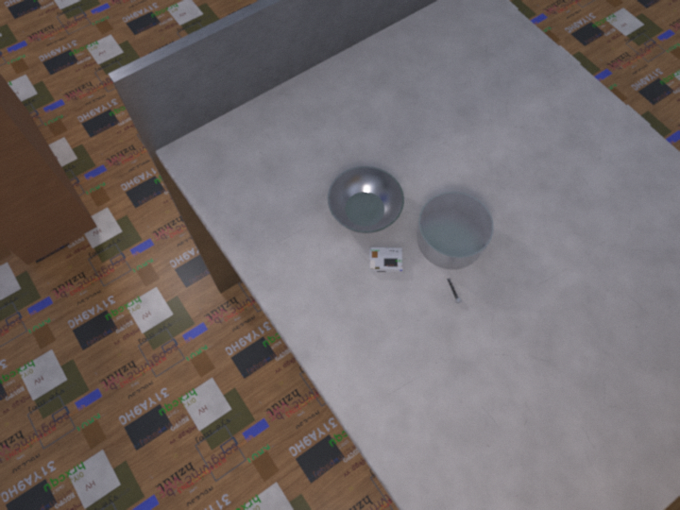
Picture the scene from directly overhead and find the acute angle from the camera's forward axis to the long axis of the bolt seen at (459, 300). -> Approximately 18°
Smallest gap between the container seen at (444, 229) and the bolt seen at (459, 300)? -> Approximately 1.6 centimetres
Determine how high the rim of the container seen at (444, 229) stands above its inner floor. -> Approximately 4.8 centimetres
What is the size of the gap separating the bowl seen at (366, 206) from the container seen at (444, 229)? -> Approximately 2.9 centimetres
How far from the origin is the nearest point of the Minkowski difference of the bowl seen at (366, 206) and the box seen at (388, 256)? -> Approximately 2.3 centimetres
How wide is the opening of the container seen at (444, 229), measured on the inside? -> Approximately 11.3 centimetres
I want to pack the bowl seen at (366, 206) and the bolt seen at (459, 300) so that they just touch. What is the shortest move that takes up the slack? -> Approximately 12.4 centimetres
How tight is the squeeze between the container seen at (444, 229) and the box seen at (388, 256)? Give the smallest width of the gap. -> Approximately 2.8 centimetres
